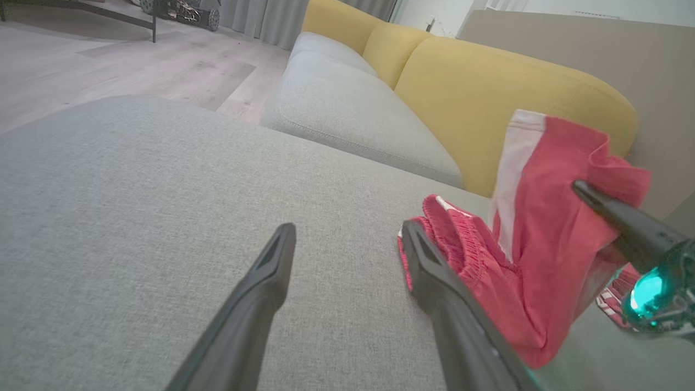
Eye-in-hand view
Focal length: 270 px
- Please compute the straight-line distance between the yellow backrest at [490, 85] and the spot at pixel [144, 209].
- Close to 92.9 cm.
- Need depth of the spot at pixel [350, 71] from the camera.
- About 126.5 cm from the camera.
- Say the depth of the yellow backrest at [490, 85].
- Estimated at 82.9 cm.
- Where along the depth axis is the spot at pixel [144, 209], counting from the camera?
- About 21.6 cm.
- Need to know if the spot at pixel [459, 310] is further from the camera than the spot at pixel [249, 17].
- nope
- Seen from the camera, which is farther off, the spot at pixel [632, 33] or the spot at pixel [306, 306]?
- It's the spot at pixel [632, 33].
